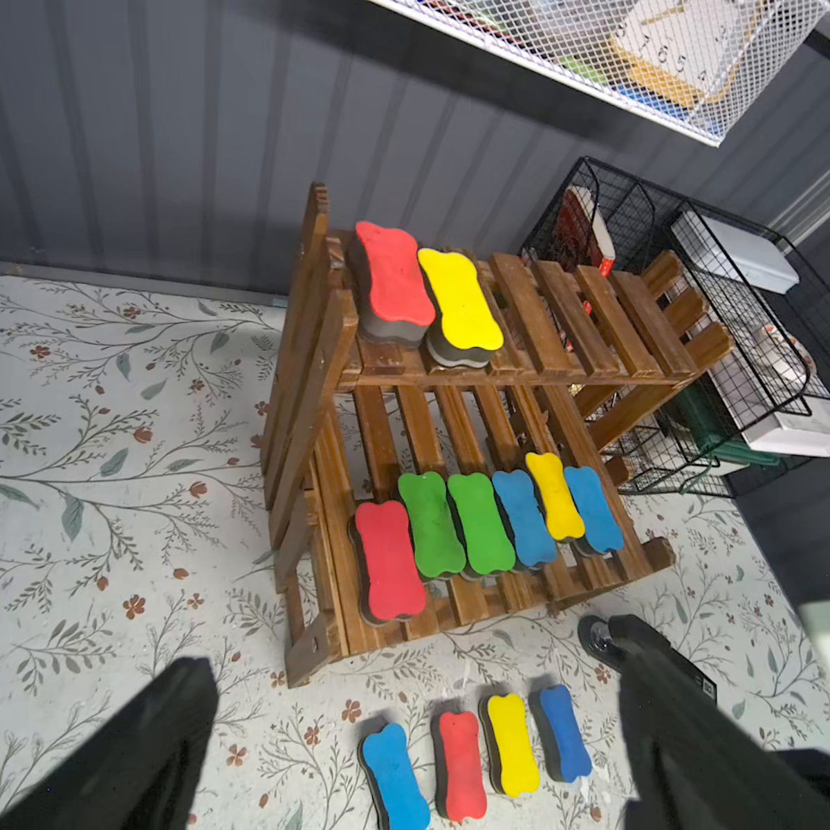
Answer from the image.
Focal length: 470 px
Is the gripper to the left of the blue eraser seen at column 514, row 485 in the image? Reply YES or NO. YES
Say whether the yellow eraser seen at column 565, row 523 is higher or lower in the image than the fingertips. higher
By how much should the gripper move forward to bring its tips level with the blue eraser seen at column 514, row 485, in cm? ~23.6 cm
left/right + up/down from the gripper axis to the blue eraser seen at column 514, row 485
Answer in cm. right: 8.1 cm, down: 11.9 cm
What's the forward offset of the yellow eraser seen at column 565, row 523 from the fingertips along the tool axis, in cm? ~22.4 cm
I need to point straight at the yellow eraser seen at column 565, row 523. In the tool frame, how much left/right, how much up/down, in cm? right: 12.0 cm, down: 14.4 cm
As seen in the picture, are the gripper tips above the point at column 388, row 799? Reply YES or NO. YES
